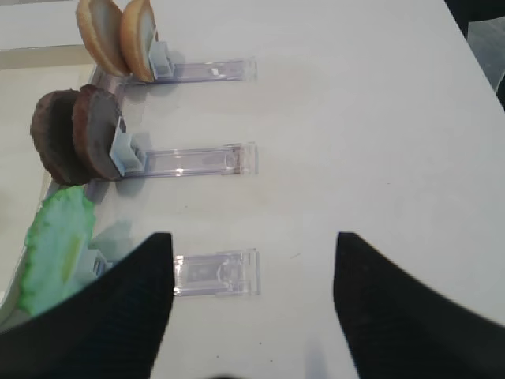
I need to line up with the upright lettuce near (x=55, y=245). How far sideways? 5.3 inches to the left.
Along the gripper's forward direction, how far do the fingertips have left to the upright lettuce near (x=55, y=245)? About 5.0 inches.
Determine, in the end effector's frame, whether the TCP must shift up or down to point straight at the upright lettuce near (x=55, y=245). Down.
